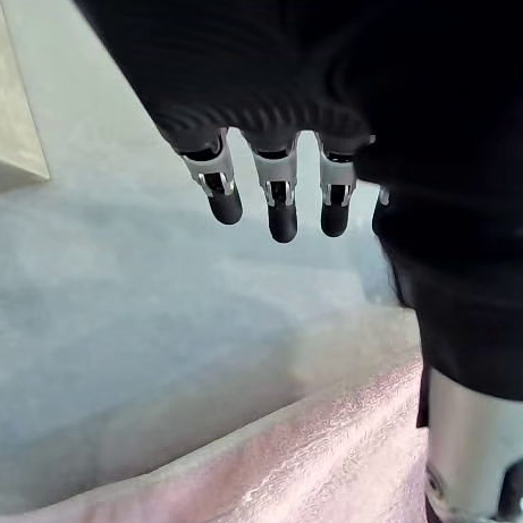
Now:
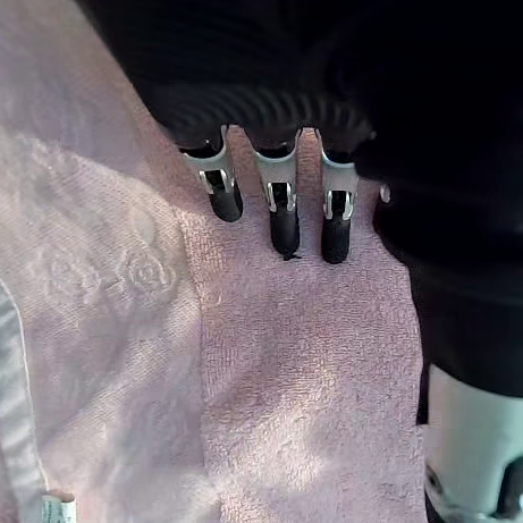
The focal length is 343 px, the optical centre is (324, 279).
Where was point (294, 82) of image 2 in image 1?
on the gripper
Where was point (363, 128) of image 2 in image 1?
on the gripper
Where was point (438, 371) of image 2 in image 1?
on the gripper
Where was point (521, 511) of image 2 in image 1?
on the gripper
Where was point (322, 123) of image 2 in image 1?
on the gripper
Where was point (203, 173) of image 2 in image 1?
on the gripper
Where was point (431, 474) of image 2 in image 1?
on the gripper
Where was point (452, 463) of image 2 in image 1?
on the gripper
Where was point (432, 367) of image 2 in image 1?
on the gripper
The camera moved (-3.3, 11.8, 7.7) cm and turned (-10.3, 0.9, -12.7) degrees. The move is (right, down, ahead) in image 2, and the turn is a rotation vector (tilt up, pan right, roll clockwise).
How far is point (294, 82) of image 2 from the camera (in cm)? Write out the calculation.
Same point in image 1: it moves with the camera, so can't triangulate
Estimated depth ≈ 6.5 cm
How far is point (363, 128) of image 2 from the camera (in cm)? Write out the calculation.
Same point in image 1: it moves with the camera, so can't triangulate
Estimated depth ≈ 6.7 cm
